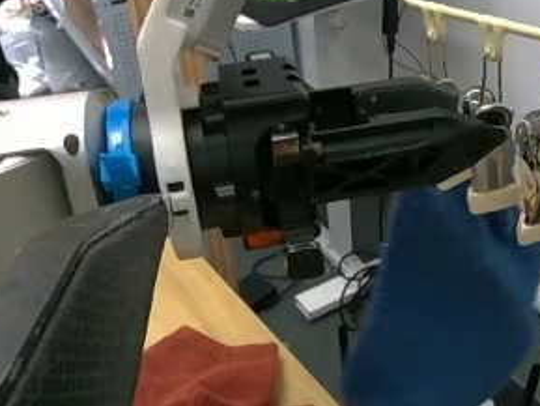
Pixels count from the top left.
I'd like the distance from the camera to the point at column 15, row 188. I'd estimate 23.8 centimetres.
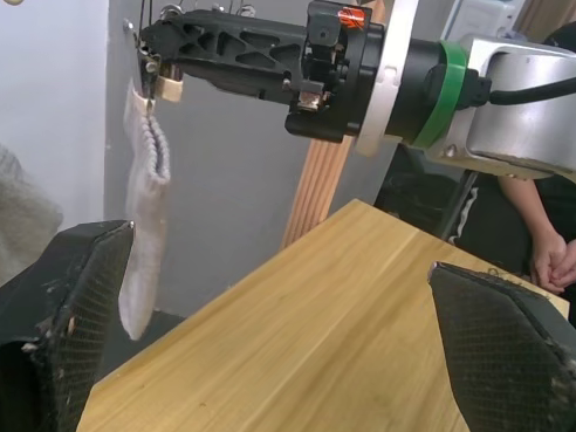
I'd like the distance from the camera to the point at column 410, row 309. I'd estimate 46.1 centimetres.
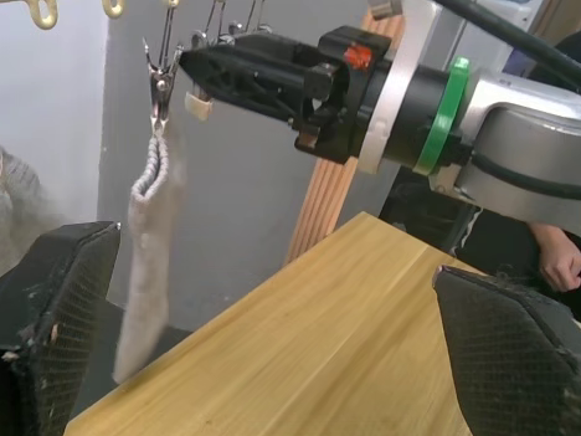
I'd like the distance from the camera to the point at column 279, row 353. I'd estimate 41.7 centimetres.
